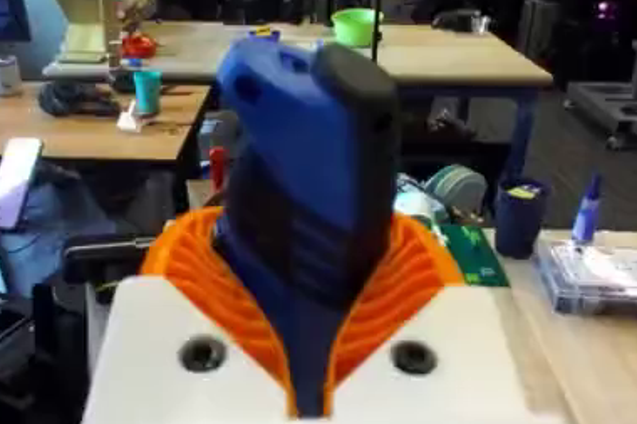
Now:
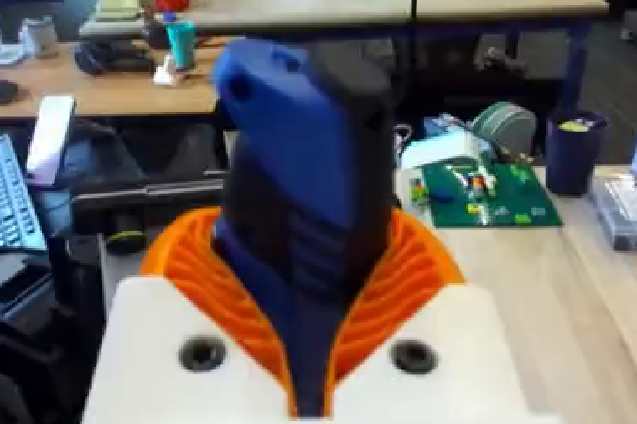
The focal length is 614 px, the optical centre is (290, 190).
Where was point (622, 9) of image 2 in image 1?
[565, 80]
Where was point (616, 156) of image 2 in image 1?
[559, 221]
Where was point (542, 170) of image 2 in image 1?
[491, 231]
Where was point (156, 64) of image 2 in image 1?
[121, 109]
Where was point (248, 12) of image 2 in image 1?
[213, 62]
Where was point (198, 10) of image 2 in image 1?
[164, 58]
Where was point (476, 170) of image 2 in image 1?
[430, 228]
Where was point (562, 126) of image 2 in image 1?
[510, 192]
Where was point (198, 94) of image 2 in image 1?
[162, 141]
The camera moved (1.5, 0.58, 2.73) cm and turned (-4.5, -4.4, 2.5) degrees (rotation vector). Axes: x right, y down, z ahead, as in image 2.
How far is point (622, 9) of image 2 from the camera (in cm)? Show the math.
Same point in image 1: (565, 80)
Lens distortion: small
With the camera's turn undone = (565, 80) rotated by (4.5, 4.4, -2.5) degrees = (623, 10)
Parallax in x = 623 − 622 = 1 px, too small to triangulate
Estimated depth ≈ 435.9 cm
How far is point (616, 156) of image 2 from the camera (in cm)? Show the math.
Same point in image 1: (559, 221)
Lens distortion: small
With the camera's turn undone = (559, 221) rotated by (4.5, 4.4, -2.5) degrees = (617, 160)
Parallax in y = 160 − 156 = 4 px, too small to triangulate
Estimated depth ≈ 255.5 cm
